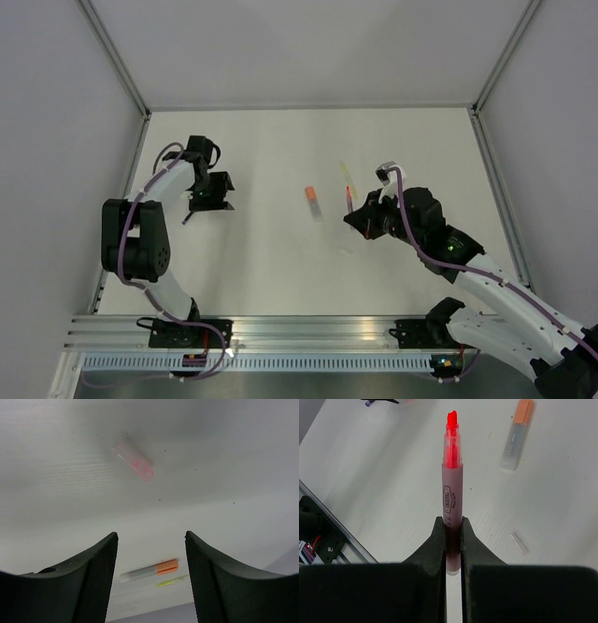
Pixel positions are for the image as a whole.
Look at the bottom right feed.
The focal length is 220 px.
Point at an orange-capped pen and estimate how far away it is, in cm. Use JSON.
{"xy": [516, 435], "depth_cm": 33.9}
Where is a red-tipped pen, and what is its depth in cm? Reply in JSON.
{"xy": [452, 483], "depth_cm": 10.9}
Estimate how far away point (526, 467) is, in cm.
33.4
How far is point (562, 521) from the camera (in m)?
0.295
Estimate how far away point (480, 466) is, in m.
0.366
